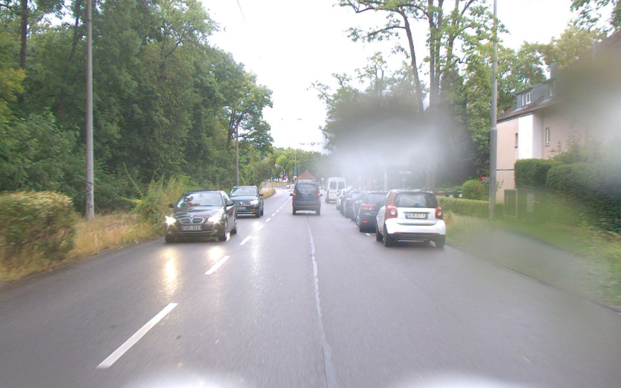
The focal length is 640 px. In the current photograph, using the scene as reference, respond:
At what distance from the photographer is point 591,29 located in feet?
58.5

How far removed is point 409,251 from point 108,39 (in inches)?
1007

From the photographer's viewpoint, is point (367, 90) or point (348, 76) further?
point (348, 76)

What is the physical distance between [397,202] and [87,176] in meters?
17.7

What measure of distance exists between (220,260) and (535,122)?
31.3 metres

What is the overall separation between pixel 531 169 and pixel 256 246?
14154 mm

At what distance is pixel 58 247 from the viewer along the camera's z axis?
13457 mm

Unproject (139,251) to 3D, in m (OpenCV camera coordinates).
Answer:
(-4.28, 1.37, 16.11)

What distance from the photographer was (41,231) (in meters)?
12.3

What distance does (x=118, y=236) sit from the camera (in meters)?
18.0

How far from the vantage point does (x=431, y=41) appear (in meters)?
25.3

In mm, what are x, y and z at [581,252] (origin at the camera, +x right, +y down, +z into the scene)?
(5137, 1060, 12099)

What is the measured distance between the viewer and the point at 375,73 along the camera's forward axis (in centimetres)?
5200

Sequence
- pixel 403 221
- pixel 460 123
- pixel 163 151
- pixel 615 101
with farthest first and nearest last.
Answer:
pixel 460 123, pixel 163 151, pixel 403 221, pixel 615 101

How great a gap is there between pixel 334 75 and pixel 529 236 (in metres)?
49.0

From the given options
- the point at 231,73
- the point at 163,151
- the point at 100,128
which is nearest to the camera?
the point at 100,128

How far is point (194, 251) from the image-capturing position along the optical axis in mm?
15594

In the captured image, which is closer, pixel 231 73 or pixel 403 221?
pixel 403 221

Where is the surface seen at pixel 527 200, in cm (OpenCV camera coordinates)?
(865, 27, 2551)

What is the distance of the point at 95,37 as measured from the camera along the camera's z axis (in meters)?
34.8

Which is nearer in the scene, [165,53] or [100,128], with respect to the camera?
[100,128]

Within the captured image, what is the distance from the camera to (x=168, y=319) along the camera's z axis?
738cm

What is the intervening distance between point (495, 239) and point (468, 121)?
4496 cm
